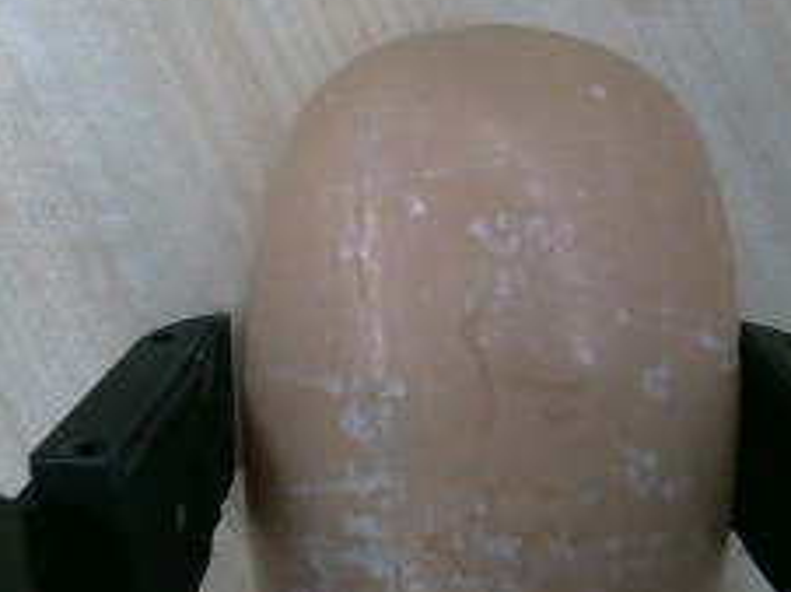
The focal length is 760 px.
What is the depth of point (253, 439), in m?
0.077
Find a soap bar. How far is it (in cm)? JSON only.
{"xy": [491, 362], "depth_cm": 6.9}
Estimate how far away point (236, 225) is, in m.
0.104
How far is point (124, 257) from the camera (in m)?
0.104
